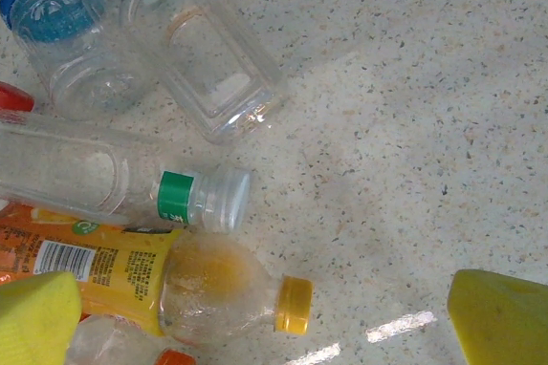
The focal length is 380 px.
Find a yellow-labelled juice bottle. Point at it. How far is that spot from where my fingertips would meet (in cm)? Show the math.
Where the fingertips would meet: pixel (262, 288), depth ~ 9.3 cm
Yellow-labelled juice bottle: pixel (196, 289), depth ~ 20.1 cm
Ahead = object depth - fingertip depth = 20.1 - 9.3 = 10.8 cm
Right of the fingertips ~ -3.4 cm
Down from the fingertips ~ 4.0 cm
Straight-line distance = sqrt(ahead**2 + right**2 + down**2) = sqrt(10.8**2 + (-3.4)**2 + 4.0**2) = 12.0 cm
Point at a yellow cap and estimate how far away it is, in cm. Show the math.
Position in the image: (292, 304)
Edge pixels: (289, 332), (298, 278)
Size in pixels = sqrt((298 - 289)**2 + (332 - 278)**2) = 55 px
Physical size ~ 2.9 cm
Depth = focal length * physical size / size in pixels = 380 * 2.9 / 55 = 20.0 cm
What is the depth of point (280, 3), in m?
0.259
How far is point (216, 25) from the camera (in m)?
0.207
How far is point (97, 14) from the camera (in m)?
0.234
